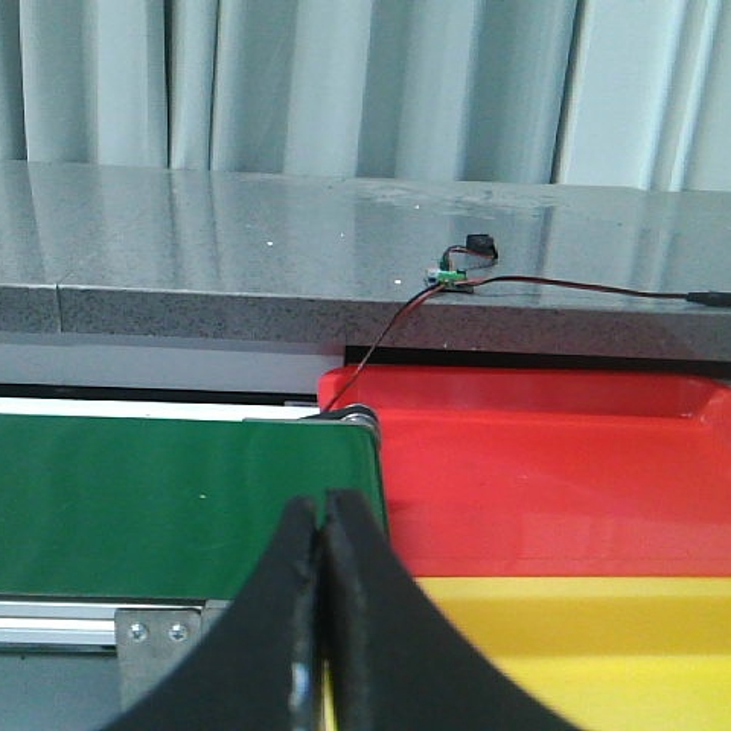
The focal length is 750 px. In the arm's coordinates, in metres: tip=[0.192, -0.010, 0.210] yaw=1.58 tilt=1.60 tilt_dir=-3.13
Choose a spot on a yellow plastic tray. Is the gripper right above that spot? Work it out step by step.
Yellow plastic tray: at (626, 648)
Going straight down, the gripper lands: below the picture
Gap right in the picture ≈ 0.144 m
Gap up in the picture ≈ 0.196 m
Picture right, in the arm's axes = (cos(yaw), sin(yaw)) = (cos(1.58), sin(1.58)) = (-0.009, 1.000)
Picture up, in the arm's axes = (-sin(yaw), cos(yaw)) = (-1.000, -0.009)
Move = gap right × picture right + gap up × picture up = 0.144 × (-0.009, 1.000) + 0.196 × (-1.000, -0.009) = (-0.197, 0.142) m
Target = tip + move = (0.192, -0.010) + (-0.197, 0.142) = (-0.005, 0.132) m
Length of the move = √((-0.197)² + 0.142²) = 0.243 m
Lined up (within 0.02 m)? 0.243 ≥ 0.02, so no
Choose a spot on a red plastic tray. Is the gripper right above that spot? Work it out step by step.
Red plastic tray: at (565, 474)
Going straight down, the gripper lands: below the picture
Gap right in the picture ≈ 0.166 m
Gap up in the picture ≈ 0.365 m
Picture right, in the arm's axes = (cos(yaw), sin(yaw)) = (cos(1.58), sin(1.58)) = (-0.009, 1.000)
Picture up, in the arm's axes = (-sin(yaw), cos(yaw)) = (-1.000, -0.009)
Move = gap right × picture right + gap up × picture up = 0.166 × (-0.009, 1.000) + 0.365 × (-1.000, -0.009) = (-0.366, 0.163) m
Target = tip + move = (0.192, -0.010) + (-0.366, 0.163) = (-0.174, 0.153) m
Length of the move = √((-0.366)² + 0.163²) = 0.401 m
Lined up (within 0.02 m)? 0.401 ≥ 0.02, so no
